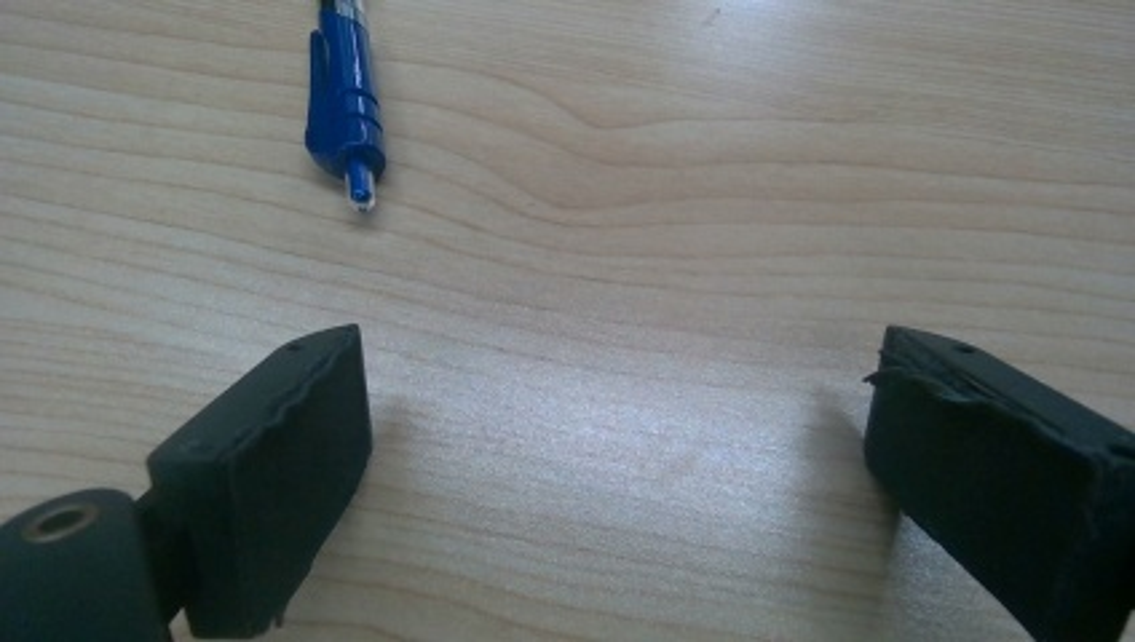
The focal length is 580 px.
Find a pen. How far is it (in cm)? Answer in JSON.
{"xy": [346, 100], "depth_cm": 12.6}
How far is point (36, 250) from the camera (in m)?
0.120
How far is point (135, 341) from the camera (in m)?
0.111
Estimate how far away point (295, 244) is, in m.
0.121
